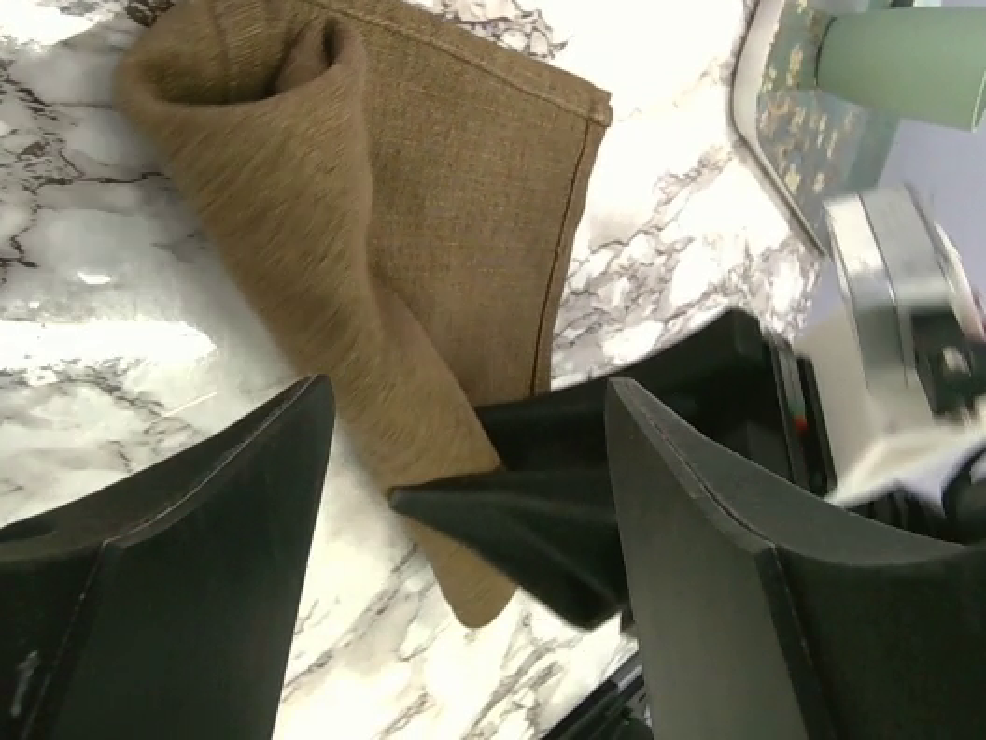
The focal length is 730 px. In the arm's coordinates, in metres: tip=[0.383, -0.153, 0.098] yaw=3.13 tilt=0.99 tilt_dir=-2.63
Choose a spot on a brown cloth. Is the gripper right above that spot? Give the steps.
Brown cloth: at (350, 208)
Going straight down, the gripper lands at: (278, 312)
Gap right in the image ≈ 0.018 m
Gap up in the image ≈ 0.025 m
Image right, in the arm's axes = (cos(yaw), sin(yaw)) = (cos(3.13), sin(3.13)) = (-1.000, 0.012)
Image up, in the arm's axes = (-sin(yaw), cos(yaw)) = (-0.012, -1.000)
Move = gap right * image right + gap up * image up = 0.018 * (-1.000, 0.012) + 0.025 * (-0.012, -1.000) = (-0.018, -0.025) m
Goal = tip + move = (0.383, -0.153) + (-0.018, -0.025) = (0.365, -0.178) m
Distance to move = sqrt((-0.018)^2 + (-0.025)^2) = 0.031 m
Lined up (within 0.02 m)? 0.031 >= 0.02, so no
